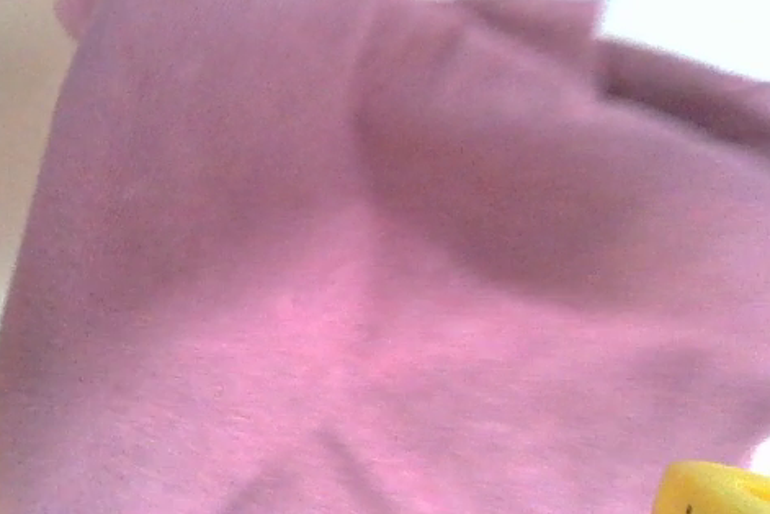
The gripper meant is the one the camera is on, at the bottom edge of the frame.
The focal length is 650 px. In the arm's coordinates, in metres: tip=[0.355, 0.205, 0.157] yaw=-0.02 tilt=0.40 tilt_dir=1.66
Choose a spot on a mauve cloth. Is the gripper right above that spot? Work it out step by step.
Mauve cloth: pixel (393, 275)
Spot straight below the gripper: (335, 447)
Error right in the image ≈ 0.011 m
Error up in the image ≈ 0.030 m
Image right, in the arm's axes = (cos(yaw), sin(yaw)) = (cos(-0.02), sin(-0.02)) = (1.000, -0.020)
Image up, in the arm's axes = (-sin(yaw), cos(yaw)) = (0.020, 1.000)
Move = error right × image right + error up × image up = 0.011 × (1.000, -0.020) + 0.030 × (0.020, 1.000) = (0.012, 0.030) m
Goal = tip + move = (0.355, 0.205) + (0.012, 0.030) = (0.367, 0.235) m
Distance to move = √(0.012² + 0.030²) = 0.032 m
Lined up (within 0.02 m)? 0.032 ≥ 0.02, so no
